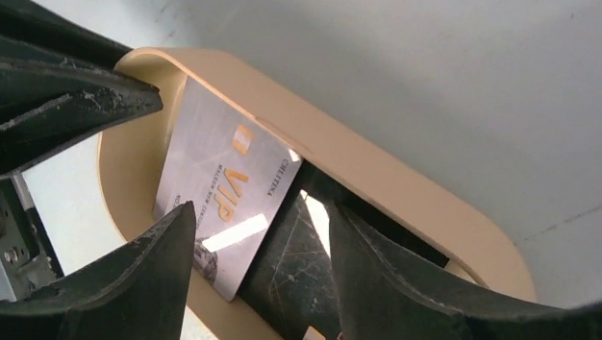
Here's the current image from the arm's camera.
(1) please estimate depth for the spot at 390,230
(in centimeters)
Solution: about 14.0 cm
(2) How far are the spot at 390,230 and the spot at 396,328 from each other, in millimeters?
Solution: about 63 mm
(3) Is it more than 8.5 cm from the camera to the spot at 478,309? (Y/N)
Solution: N
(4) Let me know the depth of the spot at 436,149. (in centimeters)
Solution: about 14.8 cm
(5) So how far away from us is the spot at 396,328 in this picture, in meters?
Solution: about 0.079 m
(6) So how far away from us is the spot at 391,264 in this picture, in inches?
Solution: about 3.6 in
